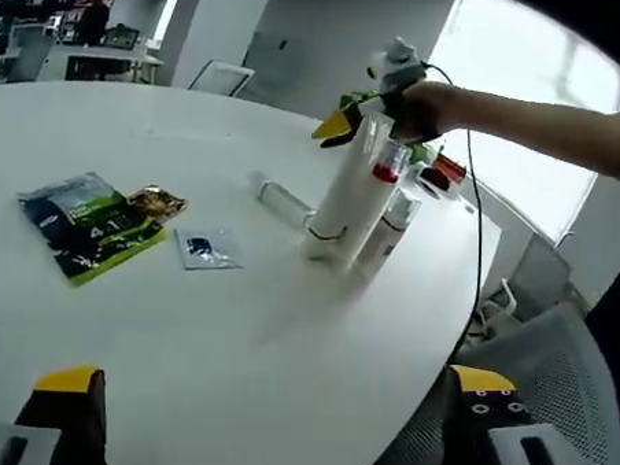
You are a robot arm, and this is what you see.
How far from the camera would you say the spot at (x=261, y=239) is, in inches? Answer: about 13.6in
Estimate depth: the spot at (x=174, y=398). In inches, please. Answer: about 5.9in
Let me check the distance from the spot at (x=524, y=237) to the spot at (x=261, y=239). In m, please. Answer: about 2.459m
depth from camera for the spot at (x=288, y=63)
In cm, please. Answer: about 304.0cm
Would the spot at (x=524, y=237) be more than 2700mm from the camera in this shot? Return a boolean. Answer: false
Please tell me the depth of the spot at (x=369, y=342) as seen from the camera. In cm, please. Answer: about 27.8cm
